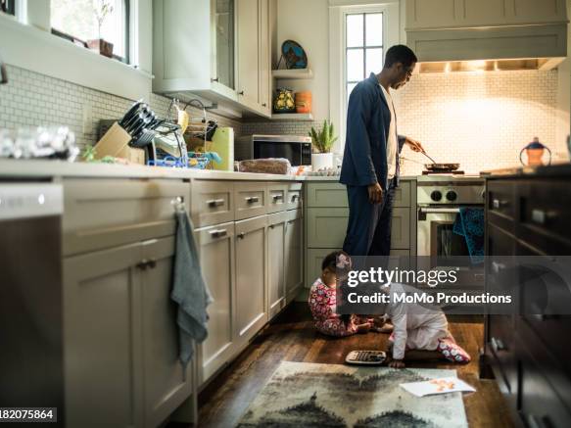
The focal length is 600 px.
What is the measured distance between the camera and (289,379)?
8.95 feet

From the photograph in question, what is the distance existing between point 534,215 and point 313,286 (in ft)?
6.80

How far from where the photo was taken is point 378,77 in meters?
3.89

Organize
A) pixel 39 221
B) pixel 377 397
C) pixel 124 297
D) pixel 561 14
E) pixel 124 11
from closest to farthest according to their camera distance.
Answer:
pixel 39 221, pixel 124 297, pixel 377 397, pixel 124 11, pixel 561 14

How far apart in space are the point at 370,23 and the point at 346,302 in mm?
2478

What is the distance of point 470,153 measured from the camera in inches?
188

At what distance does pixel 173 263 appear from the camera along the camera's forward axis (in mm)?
2035

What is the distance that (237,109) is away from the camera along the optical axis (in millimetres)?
4514

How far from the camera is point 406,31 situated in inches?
174

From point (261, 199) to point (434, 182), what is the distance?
4.93ft

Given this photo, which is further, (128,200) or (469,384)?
(469,384)

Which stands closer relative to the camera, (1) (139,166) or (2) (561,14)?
(1) (139,166)

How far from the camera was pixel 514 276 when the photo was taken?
1.99 m

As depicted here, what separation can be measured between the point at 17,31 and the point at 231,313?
4.66 feet

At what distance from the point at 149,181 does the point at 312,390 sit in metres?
1.24

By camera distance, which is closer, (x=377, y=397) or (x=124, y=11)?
(x=377, y=397)

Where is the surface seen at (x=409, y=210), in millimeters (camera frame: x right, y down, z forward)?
(873, -28, 4251)

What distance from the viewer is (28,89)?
2.36 m

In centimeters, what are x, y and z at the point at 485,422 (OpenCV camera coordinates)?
(74, 77, 224)

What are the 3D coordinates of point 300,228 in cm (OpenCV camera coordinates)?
(11, 11, 434)

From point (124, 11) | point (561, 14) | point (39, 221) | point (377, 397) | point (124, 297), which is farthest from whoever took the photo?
point (561, 14)

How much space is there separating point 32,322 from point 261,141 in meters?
3.43

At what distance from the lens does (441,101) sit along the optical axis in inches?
190
